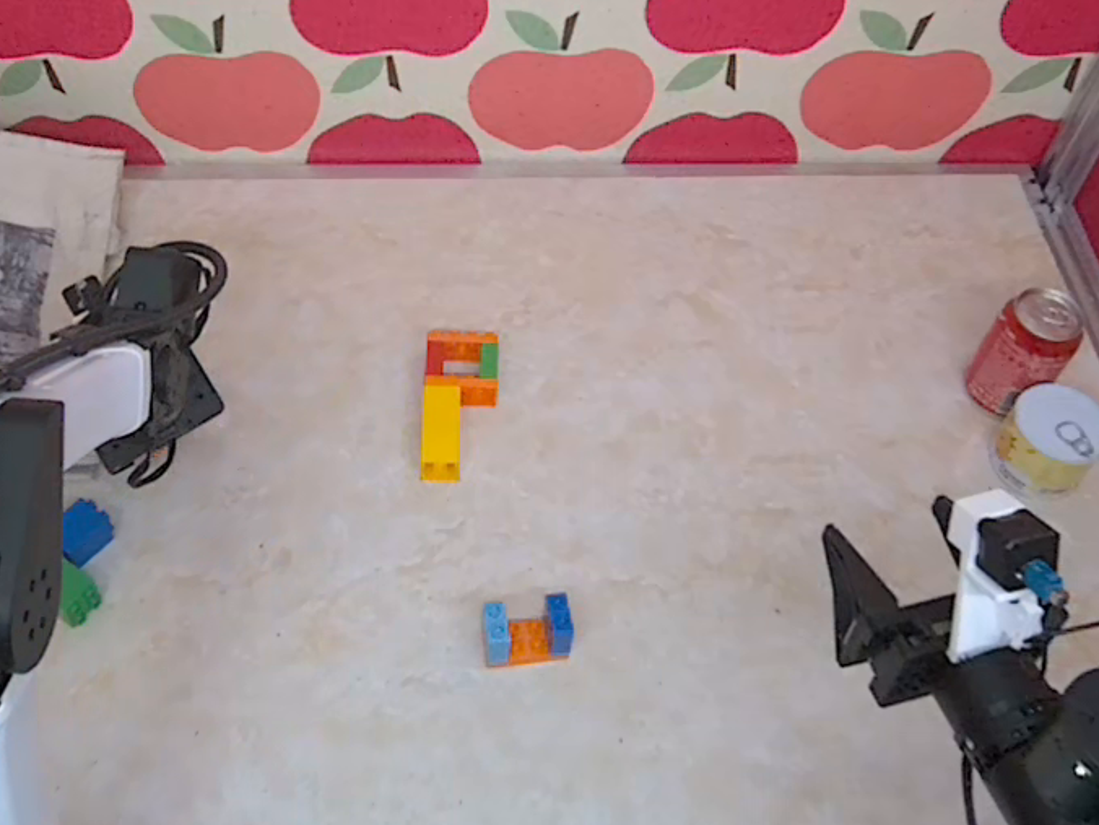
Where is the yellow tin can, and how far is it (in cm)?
(1047, 440), 96.2 cm
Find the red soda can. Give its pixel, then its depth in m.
(1034, 339), 0.965 m
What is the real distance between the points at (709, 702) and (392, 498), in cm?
29.5
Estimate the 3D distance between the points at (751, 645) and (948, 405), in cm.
30.7
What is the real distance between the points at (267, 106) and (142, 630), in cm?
54.5
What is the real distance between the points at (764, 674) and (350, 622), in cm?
31.8
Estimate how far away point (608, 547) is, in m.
0.968
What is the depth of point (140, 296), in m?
0.849
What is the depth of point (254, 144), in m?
1.270
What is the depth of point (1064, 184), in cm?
126.0
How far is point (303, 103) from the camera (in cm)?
123.0
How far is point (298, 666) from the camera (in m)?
0.917
